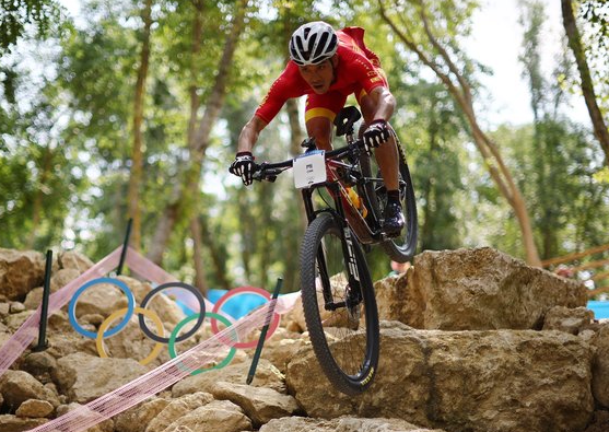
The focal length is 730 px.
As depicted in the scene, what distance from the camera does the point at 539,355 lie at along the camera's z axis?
5.47 metres

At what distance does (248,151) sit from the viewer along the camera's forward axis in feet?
15.6

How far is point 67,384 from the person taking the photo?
266 inches

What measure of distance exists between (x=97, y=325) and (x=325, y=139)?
14.1ft

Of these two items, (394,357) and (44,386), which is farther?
(44,386)

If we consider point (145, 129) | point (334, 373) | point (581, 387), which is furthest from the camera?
point (145, 129)

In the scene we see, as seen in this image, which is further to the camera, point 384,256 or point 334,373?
point 384,256

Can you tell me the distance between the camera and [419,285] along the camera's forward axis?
6.74 metres

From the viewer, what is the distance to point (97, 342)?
743 cm

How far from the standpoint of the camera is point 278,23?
13.4 m

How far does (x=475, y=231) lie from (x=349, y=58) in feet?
70.4

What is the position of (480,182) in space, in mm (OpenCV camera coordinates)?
(5950, -1145, 24742)

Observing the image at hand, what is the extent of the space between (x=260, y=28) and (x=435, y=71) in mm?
3698

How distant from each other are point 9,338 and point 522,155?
824 inches

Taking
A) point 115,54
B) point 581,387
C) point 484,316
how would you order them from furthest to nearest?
point 115,54, point 484,316, point 581,387

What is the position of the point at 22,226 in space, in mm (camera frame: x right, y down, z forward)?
(-7895, 306, 20483)

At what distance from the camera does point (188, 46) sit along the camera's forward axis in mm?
15569

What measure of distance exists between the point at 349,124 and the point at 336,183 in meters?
0.79

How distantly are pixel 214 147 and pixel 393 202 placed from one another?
20.5 meters

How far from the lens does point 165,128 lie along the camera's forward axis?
74.4ft

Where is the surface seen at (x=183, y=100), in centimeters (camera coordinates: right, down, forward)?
(-373, -356, 2249)

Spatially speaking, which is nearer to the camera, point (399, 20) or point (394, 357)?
point (394, 357)

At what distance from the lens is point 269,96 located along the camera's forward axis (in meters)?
5.05
